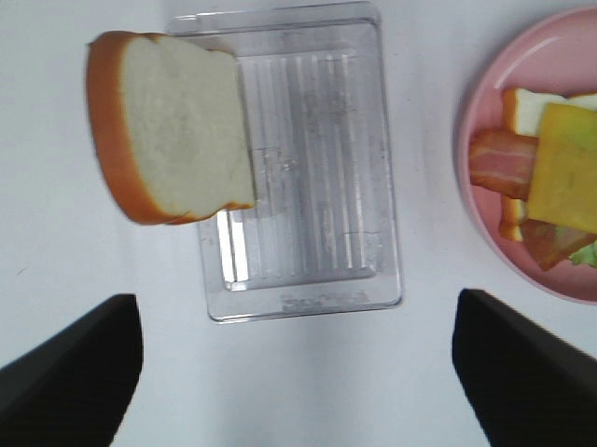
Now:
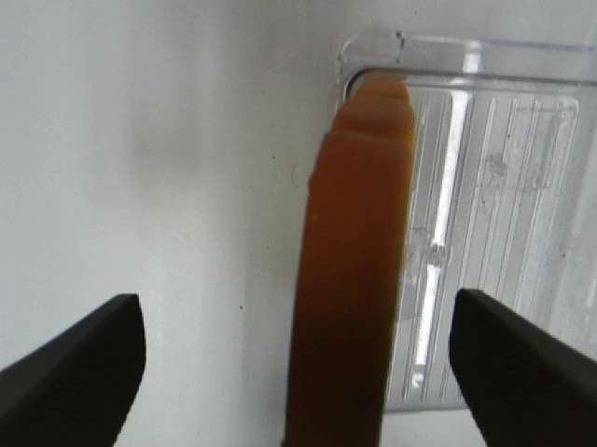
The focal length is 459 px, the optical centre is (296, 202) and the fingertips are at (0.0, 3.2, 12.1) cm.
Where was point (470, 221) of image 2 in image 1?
[305, 138]
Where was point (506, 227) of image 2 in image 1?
[332, 139]
